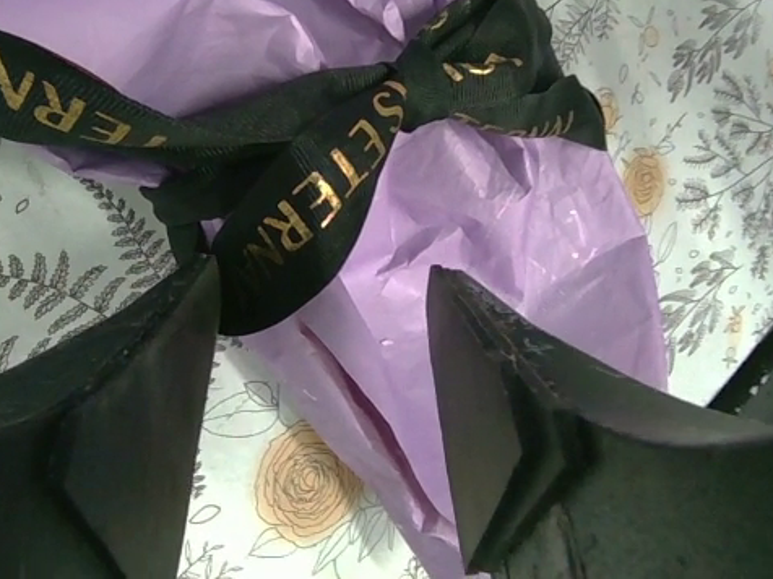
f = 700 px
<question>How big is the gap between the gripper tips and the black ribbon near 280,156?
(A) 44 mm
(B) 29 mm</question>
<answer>(B) 29 mm</answer>
